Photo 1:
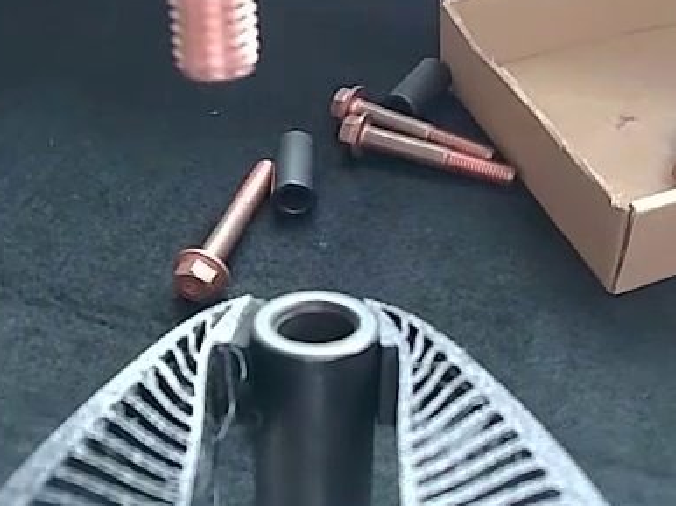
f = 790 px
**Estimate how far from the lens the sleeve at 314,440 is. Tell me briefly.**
Looks like 12.3 centimeters.

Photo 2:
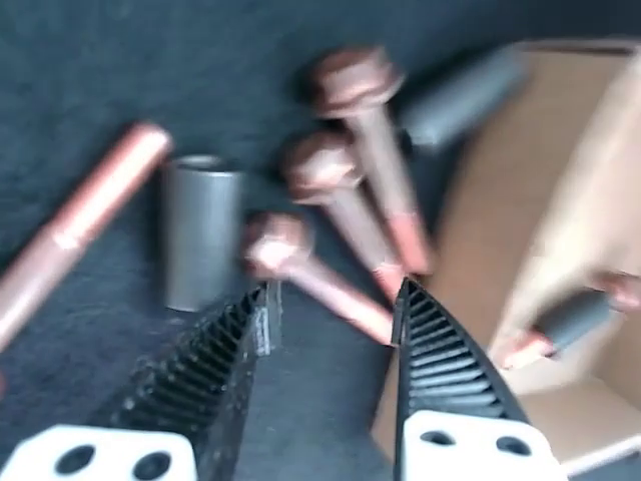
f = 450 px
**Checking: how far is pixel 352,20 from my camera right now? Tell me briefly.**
Around 14.3 centimeters.

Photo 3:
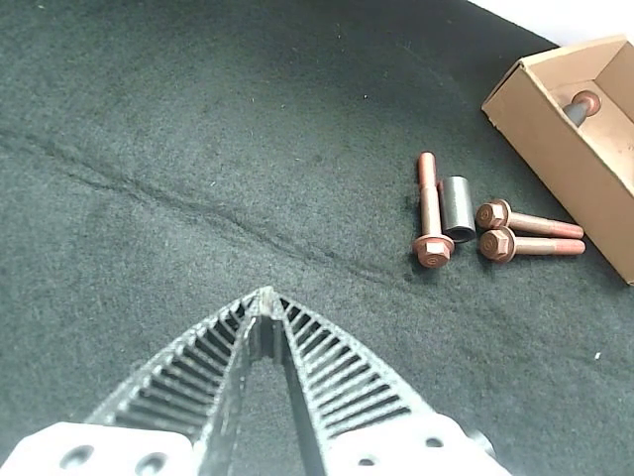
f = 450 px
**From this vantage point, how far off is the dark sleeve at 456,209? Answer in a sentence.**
The depth is 23.6 centimeters.

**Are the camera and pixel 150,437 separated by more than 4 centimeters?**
yes

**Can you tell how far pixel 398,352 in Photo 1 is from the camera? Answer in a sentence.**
That's 12.1 centimeters.

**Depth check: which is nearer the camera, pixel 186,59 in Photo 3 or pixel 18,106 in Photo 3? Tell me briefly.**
pixel 18,106 in Photo 3

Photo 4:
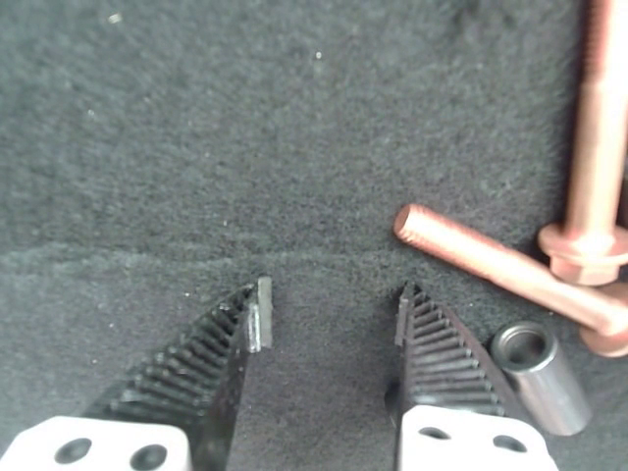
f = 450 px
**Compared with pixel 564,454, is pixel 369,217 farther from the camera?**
no

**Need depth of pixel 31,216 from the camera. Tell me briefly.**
About 11.4 centimeters from the camera.

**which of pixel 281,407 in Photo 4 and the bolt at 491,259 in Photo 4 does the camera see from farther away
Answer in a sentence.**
Pixel 281,407 in Photo 4 is further.

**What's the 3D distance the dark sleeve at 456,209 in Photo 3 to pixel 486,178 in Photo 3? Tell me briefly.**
Roughly 5.3 centimeters.

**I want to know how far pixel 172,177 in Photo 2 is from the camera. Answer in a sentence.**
It's 13.6 centimeters away.

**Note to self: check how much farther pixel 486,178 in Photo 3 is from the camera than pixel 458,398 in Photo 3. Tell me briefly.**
Around 7.3 centimeters deeper.

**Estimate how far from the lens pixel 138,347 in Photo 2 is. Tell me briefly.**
16.4 centimeters, roughly.

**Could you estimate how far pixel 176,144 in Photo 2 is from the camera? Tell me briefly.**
About 13.9 centimeters from the camera.

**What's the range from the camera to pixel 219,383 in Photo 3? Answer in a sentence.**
The depth is 9.3 centimeters.

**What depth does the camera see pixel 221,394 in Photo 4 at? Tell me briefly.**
9.2 centimeters, roughly.

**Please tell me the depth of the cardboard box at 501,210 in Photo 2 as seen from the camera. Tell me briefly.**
16.7 centimeters or so.

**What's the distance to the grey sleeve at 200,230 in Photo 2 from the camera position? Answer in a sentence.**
I'd say 14.1 centimeters.

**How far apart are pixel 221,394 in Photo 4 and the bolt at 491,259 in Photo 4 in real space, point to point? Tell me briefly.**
About 7.6 centimeters, straight-line.

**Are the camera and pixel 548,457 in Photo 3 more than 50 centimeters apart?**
no

